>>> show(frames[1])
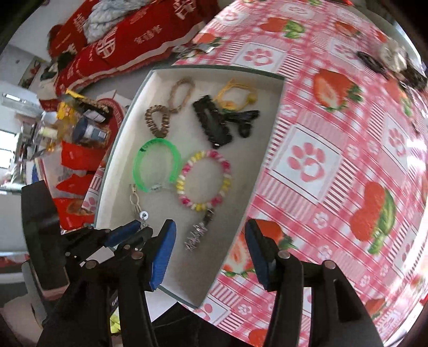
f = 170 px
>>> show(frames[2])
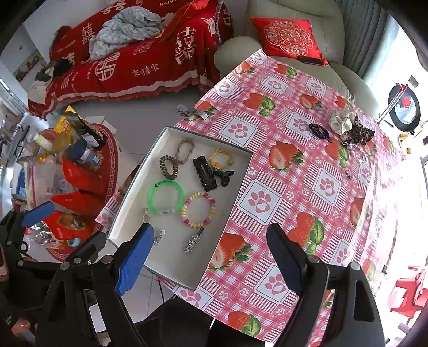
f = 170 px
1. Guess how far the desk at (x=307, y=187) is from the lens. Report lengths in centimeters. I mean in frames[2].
32.0 cm
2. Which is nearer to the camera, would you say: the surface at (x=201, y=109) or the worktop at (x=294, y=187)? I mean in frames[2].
the worktop at (x=294, y=187)
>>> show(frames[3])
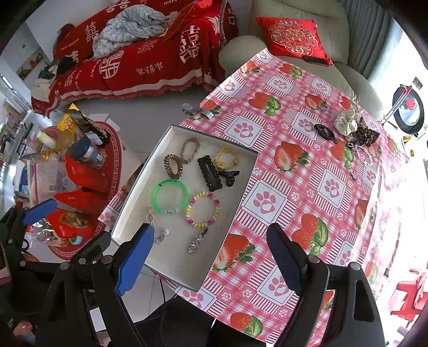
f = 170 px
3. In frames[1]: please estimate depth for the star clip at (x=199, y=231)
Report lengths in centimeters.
19.0 cm
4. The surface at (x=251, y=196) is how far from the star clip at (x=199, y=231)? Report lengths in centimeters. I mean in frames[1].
8.0 cm
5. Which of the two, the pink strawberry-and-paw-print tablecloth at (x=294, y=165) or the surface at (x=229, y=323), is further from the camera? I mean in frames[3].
the pink strawberry-and-paw-print tablecloth at (x=294, y=165)
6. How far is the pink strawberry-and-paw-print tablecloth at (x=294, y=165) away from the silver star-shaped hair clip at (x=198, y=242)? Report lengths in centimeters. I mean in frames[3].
26.1 cm
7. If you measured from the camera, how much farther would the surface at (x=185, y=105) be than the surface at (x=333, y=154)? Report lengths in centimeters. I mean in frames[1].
6.4 cm
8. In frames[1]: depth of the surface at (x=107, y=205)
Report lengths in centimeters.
23.8 cm
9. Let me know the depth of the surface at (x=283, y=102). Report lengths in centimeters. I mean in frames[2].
40.5 cm
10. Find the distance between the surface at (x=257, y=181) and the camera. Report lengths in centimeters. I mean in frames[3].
33.3 cm
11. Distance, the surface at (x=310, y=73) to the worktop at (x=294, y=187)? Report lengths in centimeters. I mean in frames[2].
71.4 cm
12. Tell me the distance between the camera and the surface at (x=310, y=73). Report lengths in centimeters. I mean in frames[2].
58.5 cm
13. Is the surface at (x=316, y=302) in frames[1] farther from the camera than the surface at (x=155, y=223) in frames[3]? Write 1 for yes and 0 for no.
0
